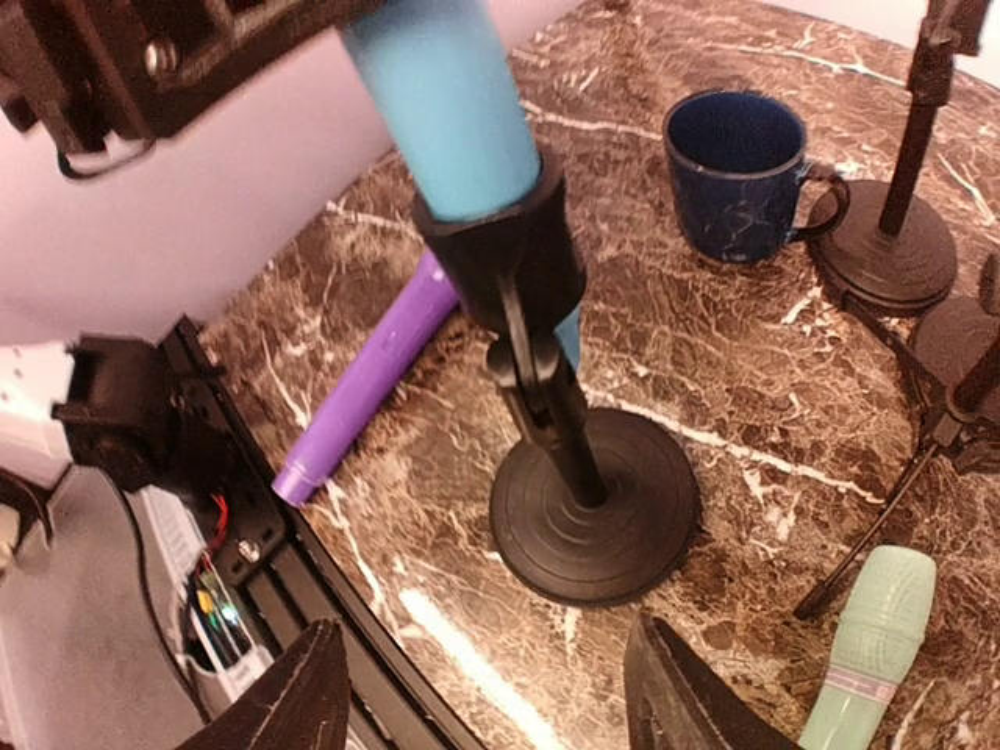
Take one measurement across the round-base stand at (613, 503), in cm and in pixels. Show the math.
Physical size ~ 11.1 cm
Edges: (500, 555), (691, 469)
Size in pixels = sqrt((691 - 500)**2 + (555 - 469)**2) = 209 px
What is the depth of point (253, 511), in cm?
35.1
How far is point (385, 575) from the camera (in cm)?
30.6
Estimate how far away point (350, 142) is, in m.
0.534
